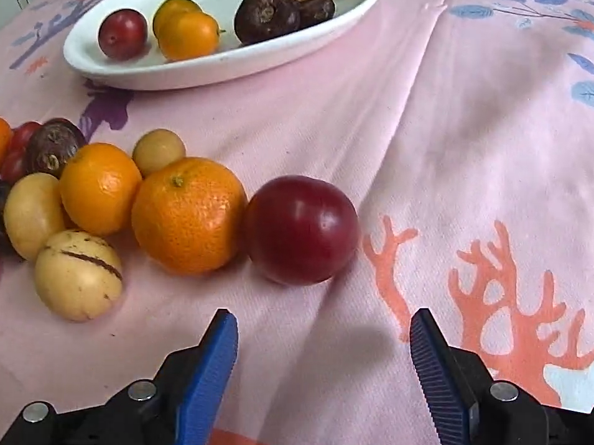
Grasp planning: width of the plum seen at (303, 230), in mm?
41 mm

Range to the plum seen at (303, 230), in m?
0.12 m

